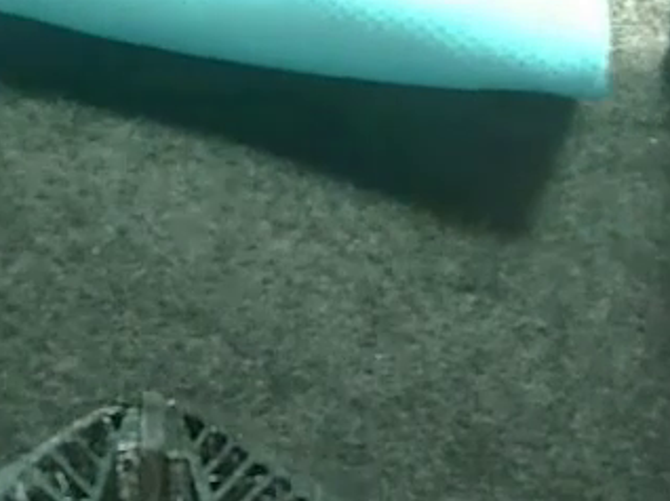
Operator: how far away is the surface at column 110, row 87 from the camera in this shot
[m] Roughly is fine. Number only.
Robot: 0.15
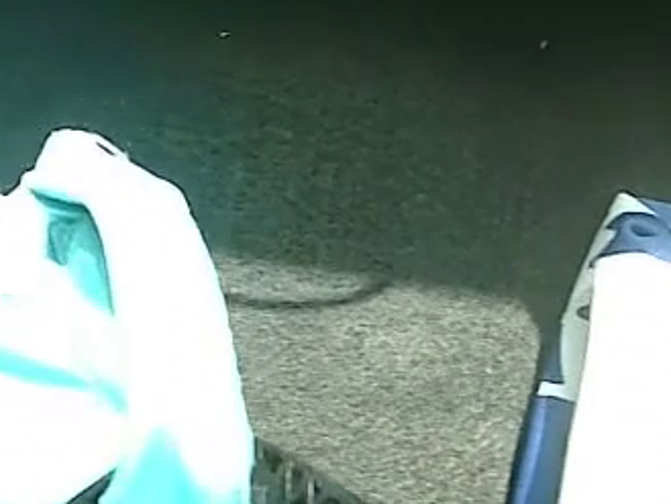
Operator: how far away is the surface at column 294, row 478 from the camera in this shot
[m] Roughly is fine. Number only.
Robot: 0.13
